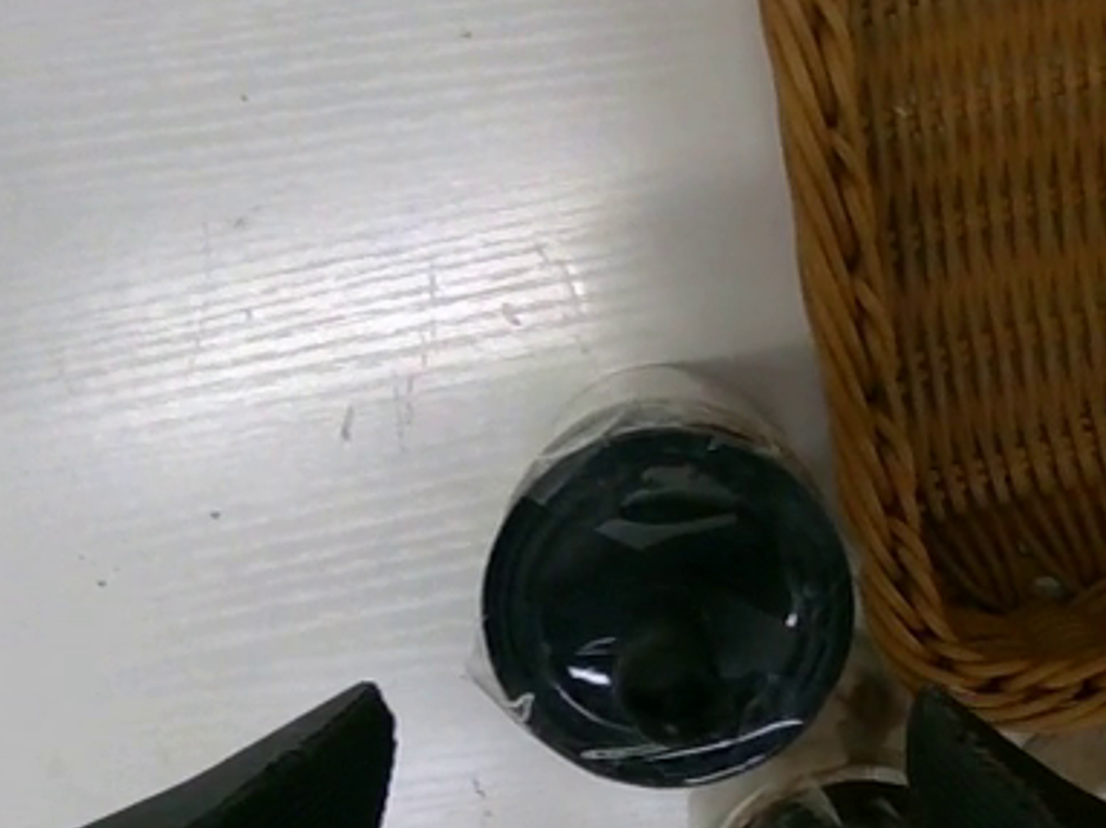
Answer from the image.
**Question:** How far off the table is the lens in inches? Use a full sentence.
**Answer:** The camera is 11.2 in above the table.

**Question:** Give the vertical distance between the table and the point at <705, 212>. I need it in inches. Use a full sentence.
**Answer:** The point at <705, 212> is 0.0 in above the table.

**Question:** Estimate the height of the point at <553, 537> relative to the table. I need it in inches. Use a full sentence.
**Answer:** Relative to the table, the height of the point at <553, 537> is 4.3 in.

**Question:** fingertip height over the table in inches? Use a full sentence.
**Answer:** The fingertips are 5.7 in off the table.

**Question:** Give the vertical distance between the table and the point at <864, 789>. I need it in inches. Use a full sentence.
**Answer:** Measured up from the table, the point at <864, 789> is at 3.5 in.

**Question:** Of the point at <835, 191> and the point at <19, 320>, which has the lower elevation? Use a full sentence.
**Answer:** The one that's lower is the point at <19, 320>.

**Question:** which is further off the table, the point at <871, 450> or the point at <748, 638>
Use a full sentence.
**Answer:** The one that's higher is the point at <748, 638>.

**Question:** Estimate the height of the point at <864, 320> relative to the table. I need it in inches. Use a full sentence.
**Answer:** Measured up from the table, the point at <864, 320> is at 2.2 in.

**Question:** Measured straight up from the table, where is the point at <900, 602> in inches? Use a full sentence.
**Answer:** Measured up from the table, the point at <900, 602> is at 2.4 in.

